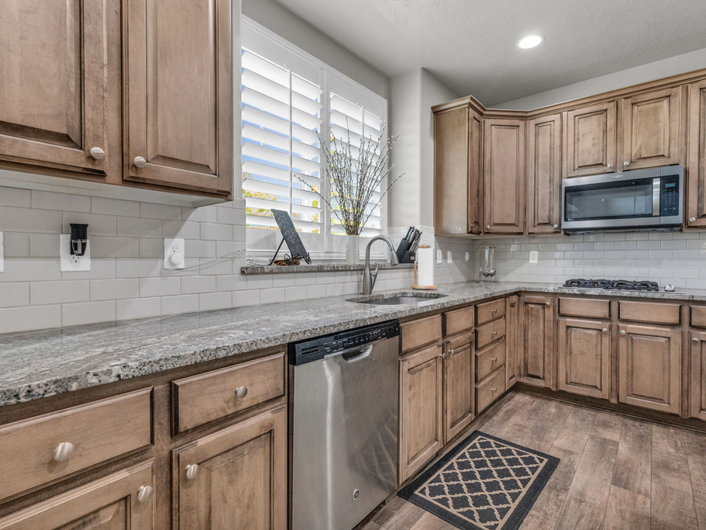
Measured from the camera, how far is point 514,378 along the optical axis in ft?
9.94

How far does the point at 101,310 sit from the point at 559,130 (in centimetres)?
348

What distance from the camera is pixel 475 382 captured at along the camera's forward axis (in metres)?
2.42

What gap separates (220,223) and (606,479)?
237 cm

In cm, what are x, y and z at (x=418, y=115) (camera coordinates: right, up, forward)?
(56, 126, 306)

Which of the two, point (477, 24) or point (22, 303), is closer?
point (22, 303)

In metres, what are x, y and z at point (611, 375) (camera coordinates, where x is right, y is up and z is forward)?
(1.92, -0.83, 2.68)

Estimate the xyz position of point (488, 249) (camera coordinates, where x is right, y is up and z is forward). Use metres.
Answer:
(1.40, 0.16, 3.72)

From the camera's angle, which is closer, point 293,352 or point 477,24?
point 293,352

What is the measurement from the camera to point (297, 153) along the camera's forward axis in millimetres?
2375

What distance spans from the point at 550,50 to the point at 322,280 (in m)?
2.48

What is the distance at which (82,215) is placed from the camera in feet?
4.41

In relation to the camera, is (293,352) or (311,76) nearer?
(293,352)

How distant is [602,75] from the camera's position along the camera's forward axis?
10.3 feet

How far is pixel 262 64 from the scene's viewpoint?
2196 millimetres

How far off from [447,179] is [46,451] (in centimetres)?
307

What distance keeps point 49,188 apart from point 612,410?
11.8 ft

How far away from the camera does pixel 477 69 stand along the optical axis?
121 inches

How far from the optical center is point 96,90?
3.56 feet

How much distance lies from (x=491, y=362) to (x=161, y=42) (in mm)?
2616

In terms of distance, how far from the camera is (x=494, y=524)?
1.56m

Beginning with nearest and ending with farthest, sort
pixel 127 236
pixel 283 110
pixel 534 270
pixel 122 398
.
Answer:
pixel 122 398 → pixel 127 236 → pixel 283 110 → pixel 534 270

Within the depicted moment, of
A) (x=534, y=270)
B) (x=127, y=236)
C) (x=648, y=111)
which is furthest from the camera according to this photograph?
(x=534, y=270)
